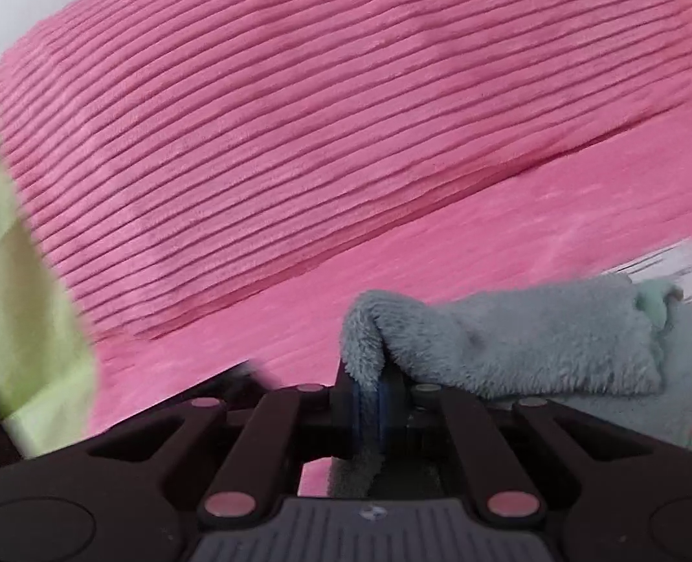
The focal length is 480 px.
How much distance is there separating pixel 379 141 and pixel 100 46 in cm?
34.5

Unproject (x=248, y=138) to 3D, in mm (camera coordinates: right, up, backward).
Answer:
(-100, 144, -469)

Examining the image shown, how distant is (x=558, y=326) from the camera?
0.124 m

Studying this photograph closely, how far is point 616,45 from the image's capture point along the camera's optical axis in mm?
427

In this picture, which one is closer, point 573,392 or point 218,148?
point 573,392

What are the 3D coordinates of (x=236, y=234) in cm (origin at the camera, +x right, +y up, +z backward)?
(-11.7, 4.9, -50.4)

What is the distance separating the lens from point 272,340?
0.421 m

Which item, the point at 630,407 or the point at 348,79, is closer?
the point at 630,407

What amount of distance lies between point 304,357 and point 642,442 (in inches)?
12.59

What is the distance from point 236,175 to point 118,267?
0.190 m

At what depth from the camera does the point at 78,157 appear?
0.488 m

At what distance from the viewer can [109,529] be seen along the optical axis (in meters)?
0.049

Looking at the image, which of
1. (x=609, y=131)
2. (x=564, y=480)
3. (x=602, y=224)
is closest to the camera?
(x=564, y=480)

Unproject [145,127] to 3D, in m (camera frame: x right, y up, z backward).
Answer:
(-0.219, 0.162, -0.470)

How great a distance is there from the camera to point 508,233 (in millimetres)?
382

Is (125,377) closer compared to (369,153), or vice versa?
(369,153)

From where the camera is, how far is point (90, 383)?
585mm

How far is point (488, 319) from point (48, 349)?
0.720m

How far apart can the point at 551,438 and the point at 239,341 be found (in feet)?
1.336

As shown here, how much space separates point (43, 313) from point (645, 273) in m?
0.729

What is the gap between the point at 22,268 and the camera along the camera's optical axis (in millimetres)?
573

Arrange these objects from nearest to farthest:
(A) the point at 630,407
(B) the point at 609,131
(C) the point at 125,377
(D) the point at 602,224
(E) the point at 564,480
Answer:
(E) the point at 564,480
(A) the point at 630,407
(D) the point at 602,224
(B) the point at 609,131
(C) the point at 125,377

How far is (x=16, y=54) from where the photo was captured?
1.560ft
